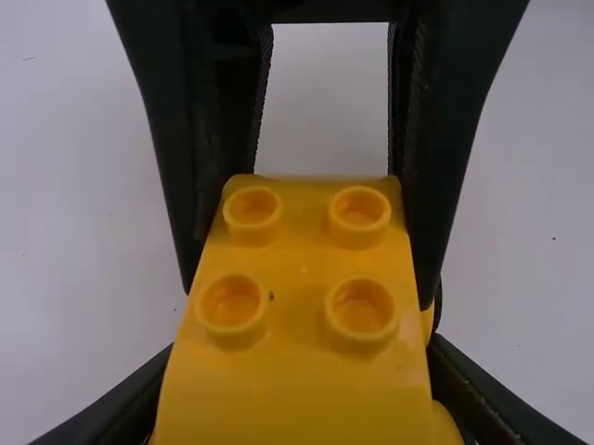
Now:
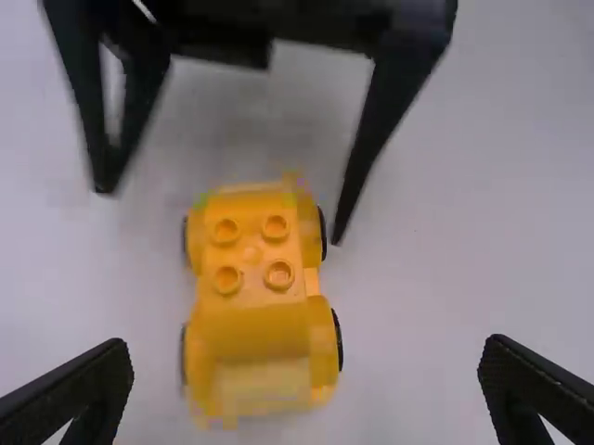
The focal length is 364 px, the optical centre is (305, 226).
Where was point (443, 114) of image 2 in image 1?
[531, 119]
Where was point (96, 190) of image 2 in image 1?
moved
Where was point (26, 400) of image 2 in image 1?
on the gripper
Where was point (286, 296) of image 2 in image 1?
moved
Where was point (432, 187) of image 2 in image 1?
[556, 201]
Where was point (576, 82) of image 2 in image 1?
out of view
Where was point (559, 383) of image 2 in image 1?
on the gripper
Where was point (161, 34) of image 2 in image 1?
moved
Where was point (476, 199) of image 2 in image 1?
out of view
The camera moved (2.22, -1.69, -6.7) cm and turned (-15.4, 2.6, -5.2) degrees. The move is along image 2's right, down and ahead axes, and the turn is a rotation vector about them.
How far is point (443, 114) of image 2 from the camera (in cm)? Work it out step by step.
In image 1: (531, 119)
Lens distortion: small
Without the rotation = (531, 119) rotated by (15.4, -2.6, 5.2) degrees = (547, 29)
Parallax in x = 547 - 443 = 104 px
Pixels from centre = 547 - 305 = 242 px
Depth = (focal length * move right - pixels from centre * move ahead) / parallax = (364 * 2.22 - 242 * (-6.7)) / 104 = (808.08 - (-1621.4)) / 104 = 2429.48 / 104 = 23.4 cm
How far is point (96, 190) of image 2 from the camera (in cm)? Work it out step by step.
In image 1: it moved, so can't triangulate
Depth: about 14.9 cm
